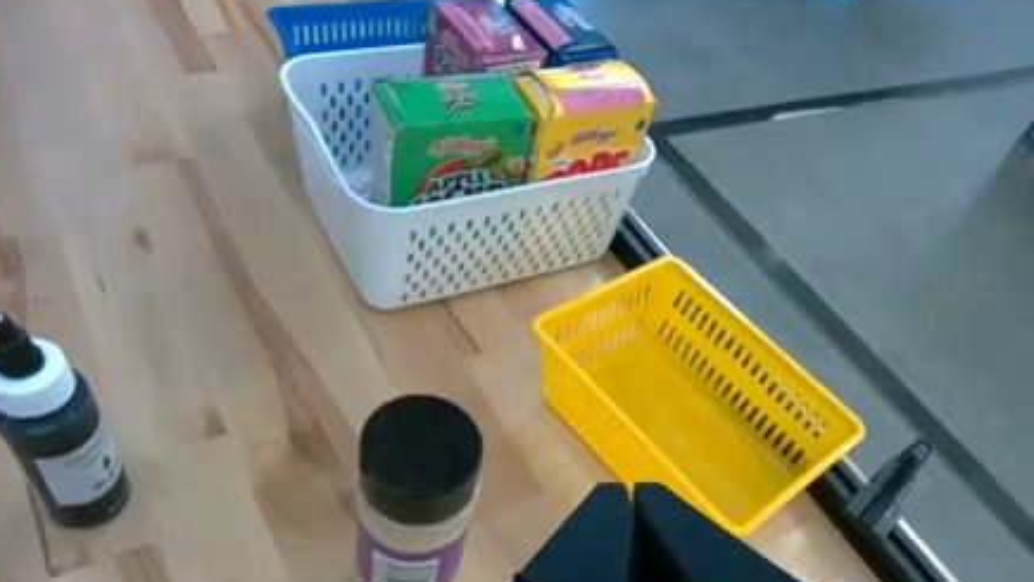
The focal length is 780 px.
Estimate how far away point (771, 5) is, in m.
2.820
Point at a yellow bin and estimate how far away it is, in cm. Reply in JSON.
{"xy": [707, 419], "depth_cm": 45.4}
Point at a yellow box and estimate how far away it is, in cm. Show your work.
Position in the image: (590, 100)
Endpoints: (581, 66), (597, 169)
Size in pixels = √((597 − 581)² + (169 − 66)²) = 104 px
Real size ≈ 5.5 cm
Depth = focal length × real size / size in pixels = 780 × 5.5 / 104 = 41.2 cm
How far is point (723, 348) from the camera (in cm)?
44.3
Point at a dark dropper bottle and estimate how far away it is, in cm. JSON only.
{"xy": [41, 405], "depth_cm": 28.1}
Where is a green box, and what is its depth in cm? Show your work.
Position in the image: (452, 122)
Endpoints: (378, 143), (530, 136)
Size in pixels = √((530 − 378)² + (143 − 136)²) = 152 px
Real size ≈ 7.7 cm
Depth = focal length × real size / size in pixels = 780 × 7.7 / 152 = 39.5 cm
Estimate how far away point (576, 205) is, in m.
0.453
